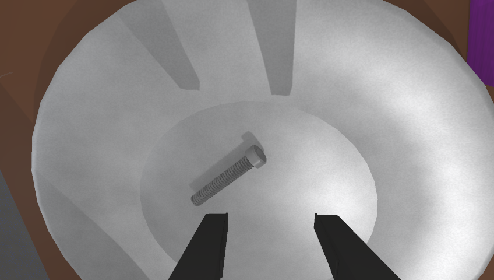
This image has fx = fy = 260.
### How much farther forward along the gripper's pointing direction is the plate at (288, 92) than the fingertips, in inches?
1.8 inches

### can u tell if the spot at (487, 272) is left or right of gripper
right

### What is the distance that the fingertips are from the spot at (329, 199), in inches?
2.8 inches

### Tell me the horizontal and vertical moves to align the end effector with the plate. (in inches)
0.4 inches to the right; 1.7 inches up

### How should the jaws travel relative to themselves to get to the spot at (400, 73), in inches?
2.3 inches to the right; 2.1 inches up; 1.1 inches forward

